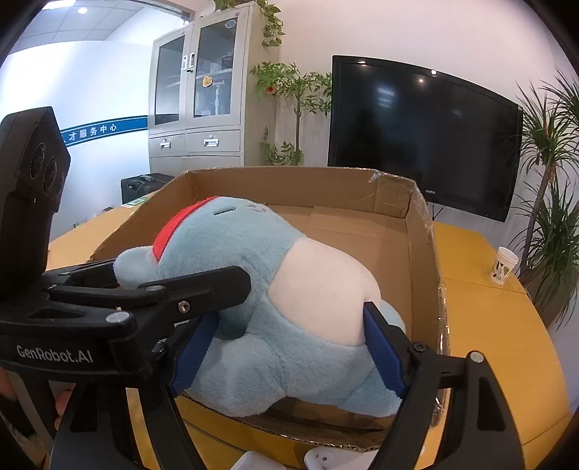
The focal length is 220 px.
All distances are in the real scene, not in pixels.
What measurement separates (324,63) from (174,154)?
1.05 meters

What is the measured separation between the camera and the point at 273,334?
10.1cm

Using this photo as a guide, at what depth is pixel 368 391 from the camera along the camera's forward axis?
9.6cm

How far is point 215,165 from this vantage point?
3.664 ft

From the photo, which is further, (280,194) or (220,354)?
(280,194)

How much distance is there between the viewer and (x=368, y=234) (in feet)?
1.07

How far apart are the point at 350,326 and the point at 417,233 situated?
0.700ft

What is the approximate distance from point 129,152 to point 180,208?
48.21 inches

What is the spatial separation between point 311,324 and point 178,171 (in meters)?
1.37

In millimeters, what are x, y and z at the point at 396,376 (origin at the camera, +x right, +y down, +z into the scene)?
(41, 51, 63)

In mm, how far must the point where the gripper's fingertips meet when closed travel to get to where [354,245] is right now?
210

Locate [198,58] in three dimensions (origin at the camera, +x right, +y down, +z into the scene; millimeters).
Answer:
(-506, -1041, 883)

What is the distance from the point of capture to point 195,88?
0.98m

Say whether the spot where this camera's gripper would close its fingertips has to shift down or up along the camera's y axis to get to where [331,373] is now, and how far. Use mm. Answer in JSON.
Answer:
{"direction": "down", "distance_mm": 32}

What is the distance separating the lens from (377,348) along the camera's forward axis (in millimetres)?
85

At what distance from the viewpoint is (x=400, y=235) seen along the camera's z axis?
0.32 metres

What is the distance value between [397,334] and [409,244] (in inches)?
9.67

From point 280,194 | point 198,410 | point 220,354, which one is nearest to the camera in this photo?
point 220,354

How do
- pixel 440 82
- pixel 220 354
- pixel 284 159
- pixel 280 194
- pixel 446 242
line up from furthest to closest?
pixel 284 159, pixel 440 82, pixel 446 242, pixel 280 194, pixel 220 354

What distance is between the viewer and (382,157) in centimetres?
95.5

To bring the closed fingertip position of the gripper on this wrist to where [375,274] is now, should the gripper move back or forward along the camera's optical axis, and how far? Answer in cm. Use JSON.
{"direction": "forward", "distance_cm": 13.9}

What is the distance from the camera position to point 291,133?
50.43 inches

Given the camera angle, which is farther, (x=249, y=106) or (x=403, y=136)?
(x=249, y=106)

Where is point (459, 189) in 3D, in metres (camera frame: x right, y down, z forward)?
(0.887, -0.252, 0.860)

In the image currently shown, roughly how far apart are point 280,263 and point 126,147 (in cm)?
156.8

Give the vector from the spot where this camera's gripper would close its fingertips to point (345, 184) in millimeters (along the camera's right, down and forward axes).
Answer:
(100, -127, 228)

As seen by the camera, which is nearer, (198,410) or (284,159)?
(198,410)
